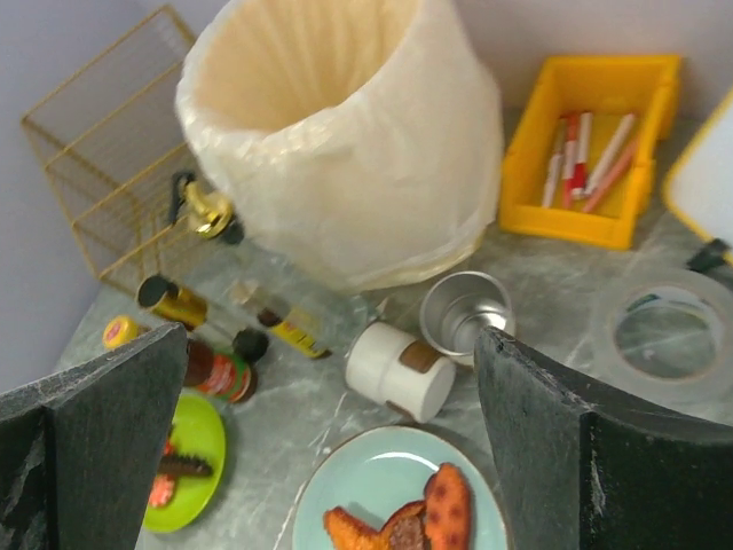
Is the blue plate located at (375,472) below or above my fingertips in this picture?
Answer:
In the picture, the blue plate located at (375,472) is below the fingertips.
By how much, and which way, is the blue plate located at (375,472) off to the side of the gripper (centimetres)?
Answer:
Estimate: 3.0 cm right.
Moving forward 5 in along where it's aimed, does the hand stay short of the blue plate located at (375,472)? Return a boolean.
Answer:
False
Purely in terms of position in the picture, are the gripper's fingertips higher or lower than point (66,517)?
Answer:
In the picture, the gripper's fingertips appear higher than point (66,517).
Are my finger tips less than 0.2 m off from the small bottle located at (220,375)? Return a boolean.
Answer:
False
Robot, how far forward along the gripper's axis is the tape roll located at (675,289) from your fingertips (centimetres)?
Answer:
16.7 cm or so.
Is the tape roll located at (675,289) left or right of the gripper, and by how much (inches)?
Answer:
I'd say 10.6 in right.
